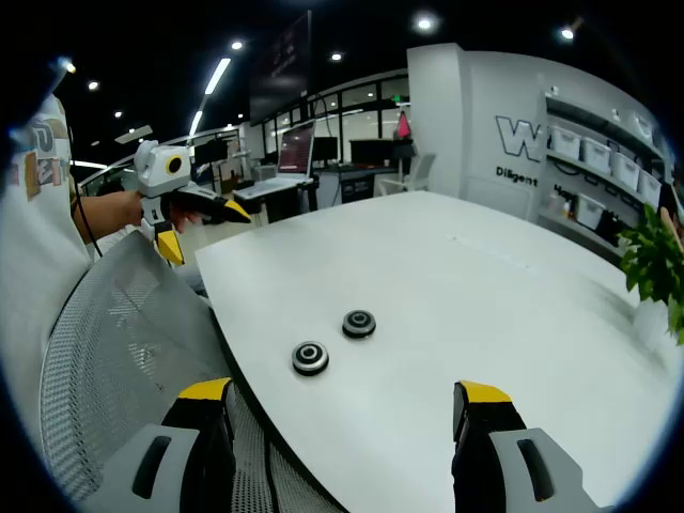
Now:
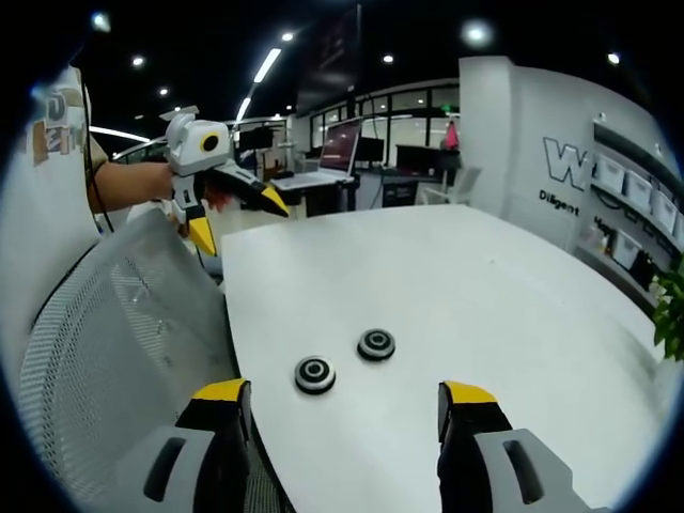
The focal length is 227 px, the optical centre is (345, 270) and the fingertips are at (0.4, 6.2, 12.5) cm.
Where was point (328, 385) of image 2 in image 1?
[323, 365]
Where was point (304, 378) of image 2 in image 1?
[300, 362]
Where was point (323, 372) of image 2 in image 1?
[317, 354]
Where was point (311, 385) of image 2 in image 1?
[308, 366]
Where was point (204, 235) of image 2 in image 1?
[173, 246]
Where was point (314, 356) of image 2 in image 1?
[307, 341]
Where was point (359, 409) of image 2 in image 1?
[354, 383]
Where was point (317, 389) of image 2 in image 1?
[314, 370]
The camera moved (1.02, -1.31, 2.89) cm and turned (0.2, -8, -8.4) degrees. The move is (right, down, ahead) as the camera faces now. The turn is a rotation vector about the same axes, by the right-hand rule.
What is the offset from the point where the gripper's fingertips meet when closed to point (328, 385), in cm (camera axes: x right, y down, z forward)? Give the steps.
Match in image 1: (323, 365)
Lens distortion: too large to triangulate
Depth: about 20.6 cm
Right of the camera: about -1.7 cm
Down from the camera: about 11.5 cm
Offset = (right, down, depth) - fingertips = (-1.7, 11.5, 20.6) - (0.4, 6.2, 12.5) = (-2.1, 5.3, 8.1) cm
Between the fingers? no
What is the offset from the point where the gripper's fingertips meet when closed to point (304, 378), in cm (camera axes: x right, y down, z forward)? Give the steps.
Match in image 1: (300, 362)
Lens distortion: too large to triangulate
Depth: about 20.7 cm
Right of the camera: about -4.1 cm
Down from the camera: about 10.9 cm
Offset = (right, down, depth) - fingertips = (-4.1, 10.9, 20.7) - (0.4, 6.2, 12.5) = (-4.5, 4.7, 8.2) cm
Between the fingers? no
